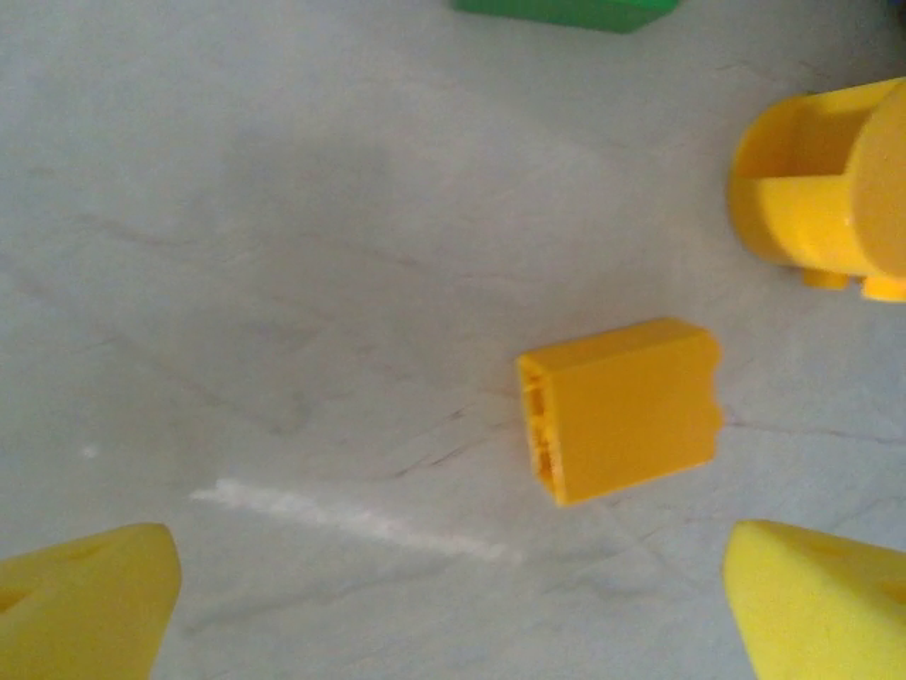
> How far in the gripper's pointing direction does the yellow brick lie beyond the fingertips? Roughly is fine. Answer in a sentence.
In the gripper's forward direction, the gap from the tips to the yellow brick measures 29mm.
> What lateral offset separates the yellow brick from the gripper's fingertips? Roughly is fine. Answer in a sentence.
The sideways correction needed to align the end effector with the yellow brick is 37mm right.
